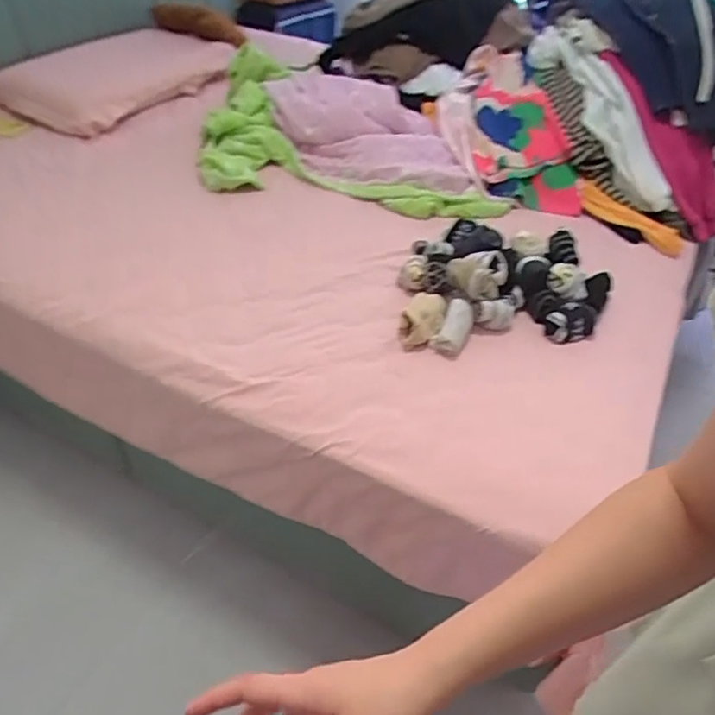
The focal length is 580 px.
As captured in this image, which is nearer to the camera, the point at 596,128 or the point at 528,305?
the point at 528,305

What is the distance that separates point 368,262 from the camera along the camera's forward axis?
4.096ft

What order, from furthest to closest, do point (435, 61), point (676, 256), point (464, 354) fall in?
point (435, 61)
point (676, 256)
point (464, 354)

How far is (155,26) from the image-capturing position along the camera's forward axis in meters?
2.12

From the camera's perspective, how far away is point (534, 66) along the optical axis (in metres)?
1.56

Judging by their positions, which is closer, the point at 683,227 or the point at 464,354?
the point at 464,354

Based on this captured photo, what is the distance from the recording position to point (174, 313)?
43.41 inches

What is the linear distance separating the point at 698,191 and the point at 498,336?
718 millimetres

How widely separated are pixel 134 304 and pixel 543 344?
2.554 feet

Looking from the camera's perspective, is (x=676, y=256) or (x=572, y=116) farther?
(x=572, y=116)

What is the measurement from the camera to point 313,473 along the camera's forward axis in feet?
3.09

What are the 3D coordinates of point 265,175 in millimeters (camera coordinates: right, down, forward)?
(-235, -465, 1488)

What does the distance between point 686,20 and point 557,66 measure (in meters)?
0.35

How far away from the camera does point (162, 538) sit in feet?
4.51

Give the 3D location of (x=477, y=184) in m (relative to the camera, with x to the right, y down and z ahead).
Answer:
(0.301, -0.433, 1.454)

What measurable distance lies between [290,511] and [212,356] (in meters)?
0.31

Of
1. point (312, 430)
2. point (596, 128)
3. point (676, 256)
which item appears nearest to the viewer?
point (312, 430)

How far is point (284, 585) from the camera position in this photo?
1298mm

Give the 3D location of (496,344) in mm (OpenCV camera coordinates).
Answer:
(255, -25, 1072)

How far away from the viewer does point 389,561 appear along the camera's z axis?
3.195 ft

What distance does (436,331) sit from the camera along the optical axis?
3.455ft

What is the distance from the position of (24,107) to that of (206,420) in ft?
4.58

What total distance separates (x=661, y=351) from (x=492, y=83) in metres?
0.97
